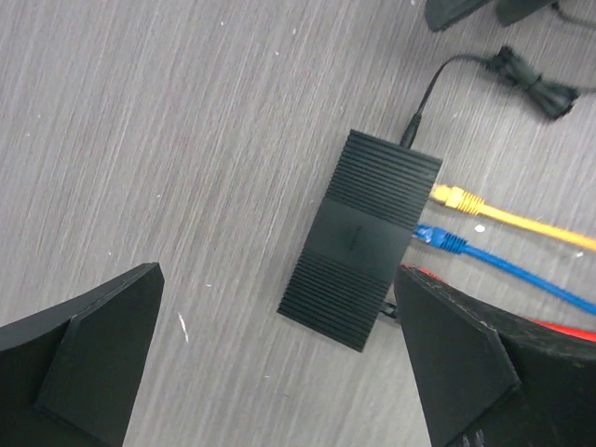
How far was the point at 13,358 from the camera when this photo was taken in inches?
2.63

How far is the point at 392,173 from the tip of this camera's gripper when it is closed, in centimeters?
15.1

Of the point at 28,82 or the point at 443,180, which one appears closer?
the point at 443,180

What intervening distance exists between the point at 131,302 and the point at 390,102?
0.801 ft

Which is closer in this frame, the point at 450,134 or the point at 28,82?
the point at 450,134

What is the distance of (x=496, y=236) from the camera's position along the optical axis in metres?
0.279

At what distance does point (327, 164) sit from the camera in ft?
1.013

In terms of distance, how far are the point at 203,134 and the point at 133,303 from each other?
0.779 ft

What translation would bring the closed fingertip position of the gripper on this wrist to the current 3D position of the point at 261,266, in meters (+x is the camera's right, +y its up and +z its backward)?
(-0.021, -0.016, -0.168)

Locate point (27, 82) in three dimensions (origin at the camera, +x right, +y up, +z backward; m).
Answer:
(-0.263, 0.137, -0.379)

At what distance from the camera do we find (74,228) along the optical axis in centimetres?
35.9

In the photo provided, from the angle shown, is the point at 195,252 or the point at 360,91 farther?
the point at 195,252

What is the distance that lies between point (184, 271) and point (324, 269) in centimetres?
12.5

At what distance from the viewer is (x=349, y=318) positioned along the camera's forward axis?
0.891ft

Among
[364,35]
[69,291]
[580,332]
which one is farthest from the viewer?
[69,291]

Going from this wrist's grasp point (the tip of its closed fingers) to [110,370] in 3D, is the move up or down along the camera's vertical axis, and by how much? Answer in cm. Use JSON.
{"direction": "down", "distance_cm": 2.0}

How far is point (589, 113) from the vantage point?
0.886 ft

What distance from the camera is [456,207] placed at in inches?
10.62

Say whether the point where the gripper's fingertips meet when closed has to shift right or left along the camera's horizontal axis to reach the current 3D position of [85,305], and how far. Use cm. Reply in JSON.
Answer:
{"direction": "left", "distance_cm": 4.5}

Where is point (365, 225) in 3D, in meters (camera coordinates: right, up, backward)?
(0.045, -0.002, -0.273)

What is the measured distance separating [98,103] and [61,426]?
343 millimetres

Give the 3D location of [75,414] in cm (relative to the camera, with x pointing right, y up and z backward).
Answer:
(-4.9, -4.2, -8.7)

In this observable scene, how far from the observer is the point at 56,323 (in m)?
0.086

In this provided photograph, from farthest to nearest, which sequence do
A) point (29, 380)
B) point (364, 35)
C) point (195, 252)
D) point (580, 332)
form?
point (195, 252), point (364, 35), point (580, 332), point (29, 380)

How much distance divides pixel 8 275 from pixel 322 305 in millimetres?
311

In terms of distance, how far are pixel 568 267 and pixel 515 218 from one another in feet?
0.160

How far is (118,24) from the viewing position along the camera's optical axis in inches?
14.08
